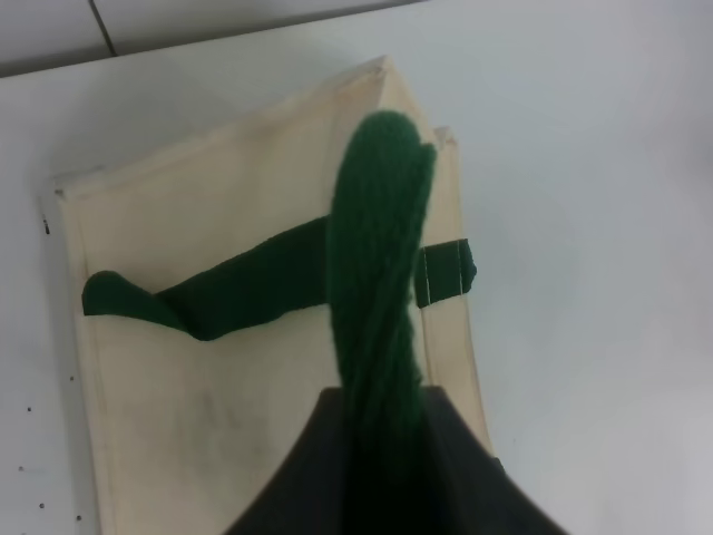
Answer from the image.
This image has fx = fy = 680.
What is the distance between the camera and the spot at pixel column 146, row 46? In inches, please. Depth: 19.9 in.
Find the distance between the spot at pixel column 513, row 45 and the camera. In inches, please. Around 20.1 in.
Could you work out the distance between the spot at pixel column 618, row 402 and the spot at pixel column 235, row 295? In inches, please. My estimate is 10.5 in.
What's the spatial distance between the spot at pixel column 513, row 45 and the spot at pixel column 203, row 477? In inches, please. The distance is about 14.8 in.
